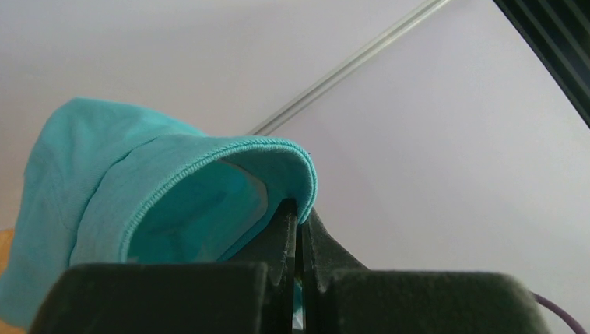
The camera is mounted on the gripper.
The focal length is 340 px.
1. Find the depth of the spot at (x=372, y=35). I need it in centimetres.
Roughly 79.4 cm.
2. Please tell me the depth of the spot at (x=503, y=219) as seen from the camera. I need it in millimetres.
Roughly 821 mm.
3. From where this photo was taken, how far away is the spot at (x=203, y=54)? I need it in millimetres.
Roughly 355 mm.
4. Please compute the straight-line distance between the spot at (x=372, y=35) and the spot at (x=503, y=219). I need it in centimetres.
Roughly 55.9 cm.
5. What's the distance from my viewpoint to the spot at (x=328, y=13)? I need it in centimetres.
Roughly 48.4 cm.
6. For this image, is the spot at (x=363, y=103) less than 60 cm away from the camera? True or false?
False.
